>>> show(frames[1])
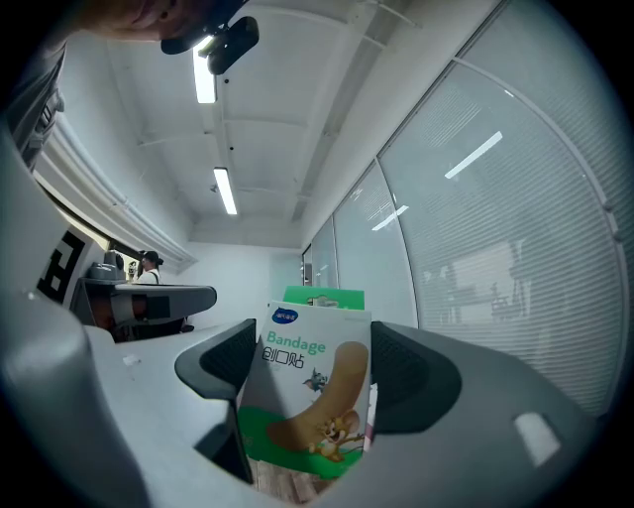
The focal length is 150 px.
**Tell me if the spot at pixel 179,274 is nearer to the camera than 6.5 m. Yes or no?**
yes

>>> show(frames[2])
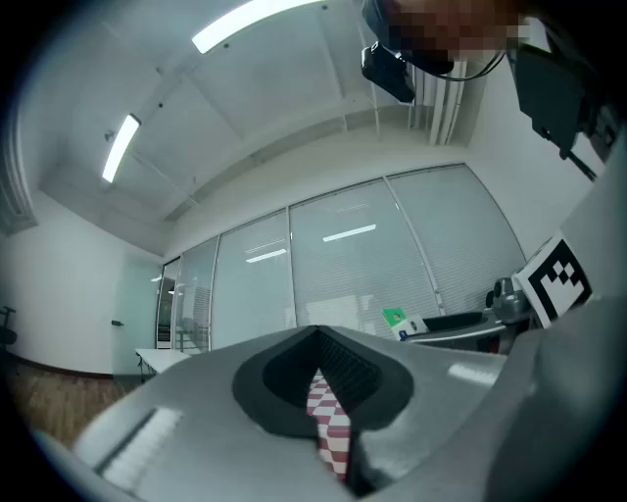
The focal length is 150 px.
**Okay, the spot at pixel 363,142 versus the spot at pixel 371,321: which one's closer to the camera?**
spot at pixel 371,321

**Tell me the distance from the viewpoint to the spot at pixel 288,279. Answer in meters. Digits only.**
1.21

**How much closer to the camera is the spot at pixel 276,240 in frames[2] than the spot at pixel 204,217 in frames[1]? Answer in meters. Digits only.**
1.79

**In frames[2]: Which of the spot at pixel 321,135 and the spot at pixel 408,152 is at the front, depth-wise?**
spot at pixel 408,152

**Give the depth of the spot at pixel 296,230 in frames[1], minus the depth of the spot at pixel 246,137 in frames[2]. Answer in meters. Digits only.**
2.31

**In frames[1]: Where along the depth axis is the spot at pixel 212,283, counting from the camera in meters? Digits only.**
2.81

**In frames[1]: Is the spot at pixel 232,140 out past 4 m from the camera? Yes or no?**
no

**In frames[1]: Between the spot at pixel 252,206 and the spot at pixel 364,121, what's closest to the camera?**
spot at pixel 364,121

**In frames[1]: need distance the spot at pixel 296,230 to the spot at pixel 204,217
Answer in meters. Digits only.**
2.40

